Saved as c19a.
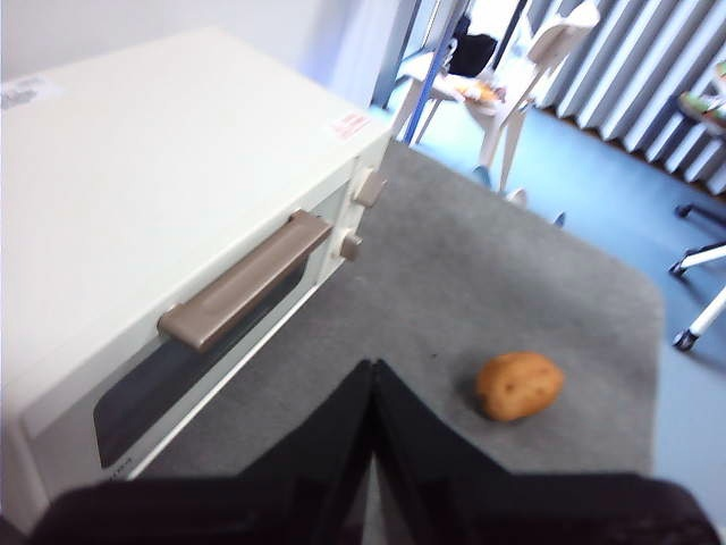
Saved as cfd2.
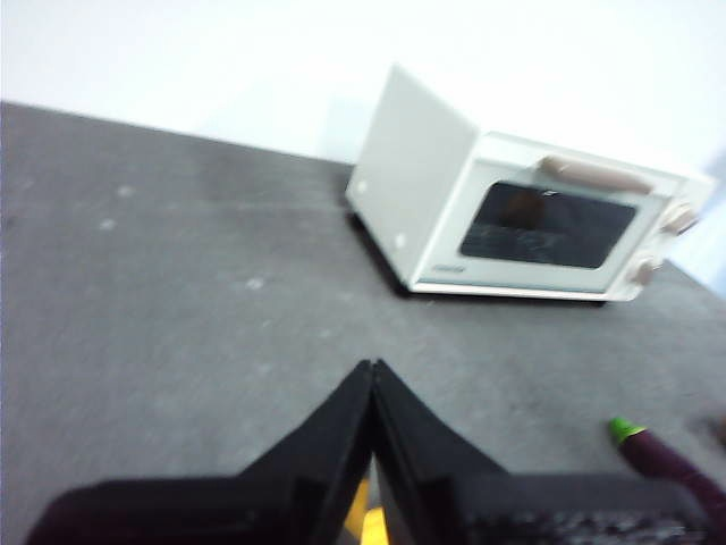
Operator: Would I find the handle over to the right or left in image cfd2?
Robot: Right
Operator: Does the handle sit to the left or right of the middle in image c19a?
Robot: Left
